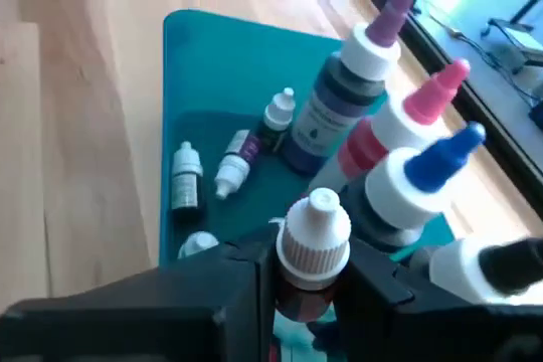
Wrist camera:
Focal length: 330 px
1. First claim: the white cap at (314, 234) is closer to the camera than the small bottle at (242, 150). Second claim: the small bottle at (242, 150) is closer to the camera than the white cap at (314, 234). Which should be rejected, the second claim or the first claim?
the second claim
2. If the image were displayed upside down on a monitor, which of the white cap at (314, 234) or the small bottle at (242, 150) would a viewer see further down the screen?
the small bottle
